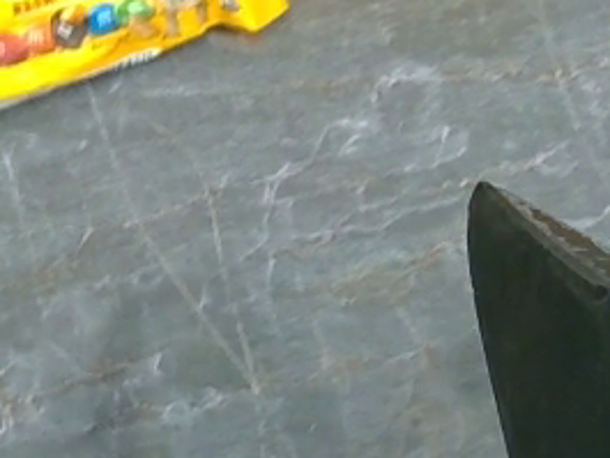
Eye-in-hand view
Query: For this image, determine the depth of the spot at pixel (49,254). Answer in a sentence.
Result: The distance from the camera to the spot at pixel (49,254) is 265 millimeters.
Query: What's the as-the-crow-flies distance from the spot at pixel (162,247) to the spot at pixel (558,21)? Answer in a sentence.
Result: The spot at pixel (162,247) and the spot at pixel (558,21) are 157 millimeters apart.
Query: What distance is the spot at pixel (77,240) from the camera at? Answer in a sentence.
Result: The camera's distance to the spot at pixel (77,240) comes out to 268 millimeters.
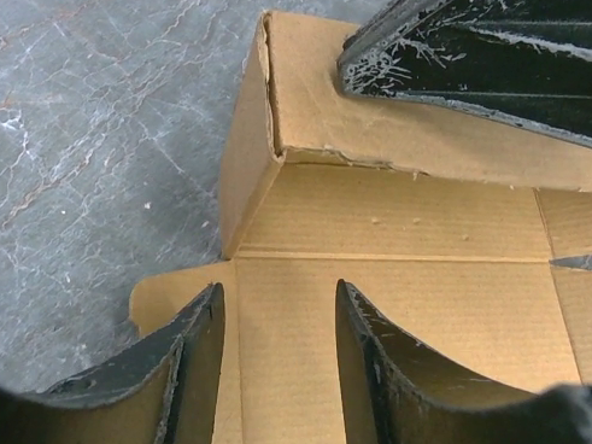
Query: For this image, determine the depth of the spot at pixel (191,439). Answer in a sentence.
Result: The distance from the camera to the spot at pixel (191,439) is 94 millimeters.
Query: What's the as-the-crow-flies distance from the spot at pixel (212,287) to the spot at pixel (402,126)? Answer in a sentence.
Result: The spot at pixel (212,287) and the spot at pixel (402,126) are 76 millimeters apart.
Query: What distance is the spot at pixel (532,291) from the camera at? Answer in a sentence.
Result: The camera's distance to the spot at pixel (532,291) comes out to 243 millimeters.
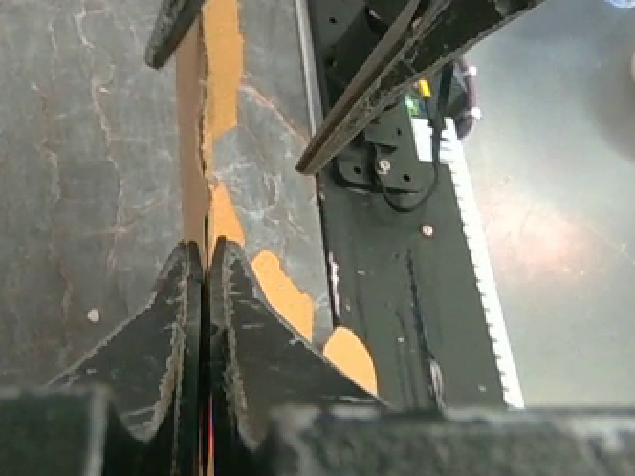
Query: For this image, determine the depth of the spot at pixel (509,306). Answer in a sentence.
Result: The distance from the camera to the spot at pixel (509,306) is 549 millimeters.
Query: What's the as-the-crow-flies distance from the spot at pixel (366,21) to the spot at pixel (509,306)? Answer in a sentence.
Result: The spot at pixel (366,21) and the spot at pixel (509,306) are 223 millimeters apart.
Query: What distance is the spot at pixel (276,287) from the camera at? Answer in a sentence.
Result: The camera's distance to the spot at pixel (276,287) comes out to 472 millimeters.
